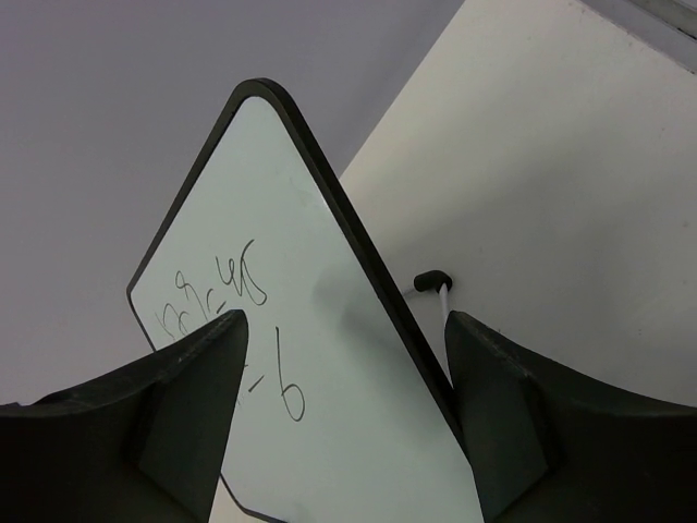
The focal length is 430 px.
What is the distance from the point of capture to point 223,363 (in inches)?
4.89

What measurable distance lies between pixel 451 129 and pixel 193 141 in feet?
0.783

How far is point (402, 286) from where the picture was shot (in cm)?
29.5

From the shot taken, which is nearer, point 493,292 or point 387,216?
point 493,292

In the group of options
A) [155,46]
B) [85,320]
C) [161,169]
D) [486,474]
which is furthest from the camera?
[85,320]

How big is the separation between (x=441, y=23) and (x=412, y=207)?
0.174 metres

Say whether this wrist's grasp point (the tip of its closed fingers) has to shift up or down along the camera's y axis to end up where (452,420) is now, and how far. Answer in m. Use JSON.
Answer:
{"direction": "down", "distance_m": 0.027}

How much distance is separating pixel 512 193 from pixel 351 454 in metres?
0.158

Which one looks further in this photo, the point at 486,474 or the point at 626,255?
the point at 626,255

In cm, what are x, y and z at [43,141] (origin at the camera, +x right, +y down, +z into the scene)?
(-26.2, -10.3, 36.6)

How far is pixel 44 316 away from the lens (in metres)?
0.533

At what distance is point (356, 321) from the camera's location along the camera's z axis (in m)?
0.141

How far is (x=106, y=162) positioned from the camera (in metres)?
0.394

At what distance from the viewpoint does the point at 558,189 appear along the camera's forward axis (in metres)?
0.210

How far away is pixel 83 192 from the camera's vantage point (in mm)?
412

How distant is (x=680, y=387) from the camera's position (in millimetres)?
146

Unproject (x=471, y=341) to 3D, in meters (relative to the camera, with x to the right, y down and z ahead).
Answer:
(0.034, 0.022, 0.117)

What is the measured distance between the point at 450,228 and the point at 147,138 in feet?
0.938

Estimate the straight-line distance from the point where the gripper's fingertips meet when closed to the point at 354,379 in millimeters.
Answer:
26

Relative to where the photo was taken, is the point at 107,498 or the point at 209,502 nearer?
the point at 107,498

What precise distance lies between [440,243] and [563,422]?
21.2 centimetres

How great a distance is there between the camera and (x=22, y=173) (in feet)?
1.263

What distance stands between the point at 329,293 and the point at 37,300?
0.515 meters

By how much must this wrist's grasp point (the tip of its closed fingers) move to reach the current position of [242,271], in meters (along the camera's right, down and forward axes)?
(-0.043, -0.013, 0.042)

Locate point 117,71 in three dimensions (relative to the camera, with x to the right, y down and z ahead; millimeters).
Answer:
(-183, -150, 338)

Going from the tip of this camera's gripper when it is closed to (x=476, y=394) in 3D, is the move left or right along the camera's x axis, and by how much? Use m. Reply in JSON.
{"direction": "right", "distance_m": 0.037}

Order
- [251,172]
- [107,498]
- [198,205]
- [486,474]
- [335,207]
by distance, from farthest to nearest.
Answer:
[198,205]
[251,172]
[335,207]
[486,474]
[107,498]
